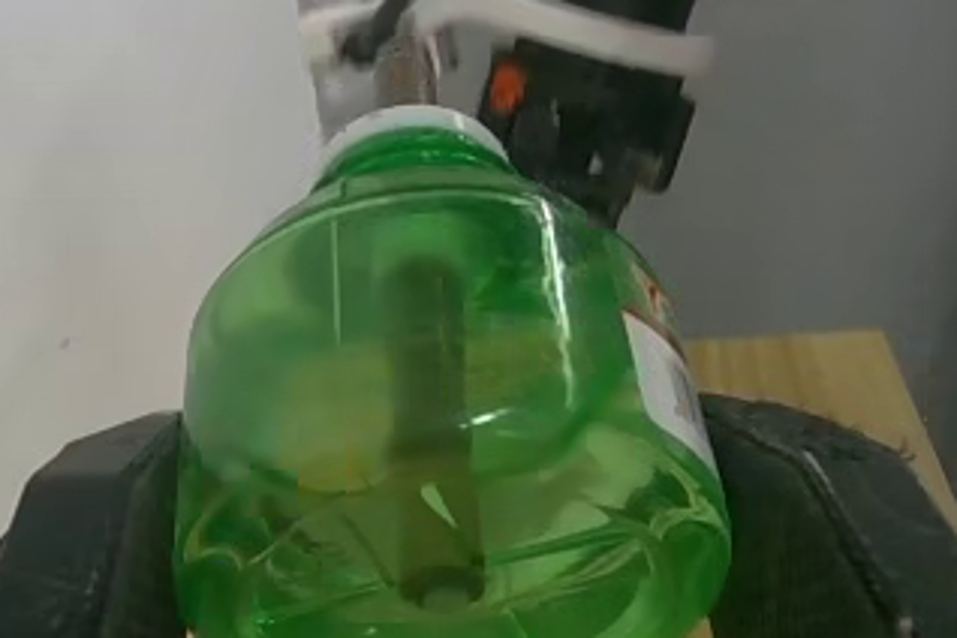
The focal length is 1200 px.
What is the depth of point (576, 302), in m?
0.09
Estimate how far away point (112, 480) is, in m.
0.09
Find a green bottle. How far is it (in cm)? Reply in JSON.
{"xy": [449, 492], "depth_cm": 8.2}
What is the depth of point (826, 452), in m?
0.09
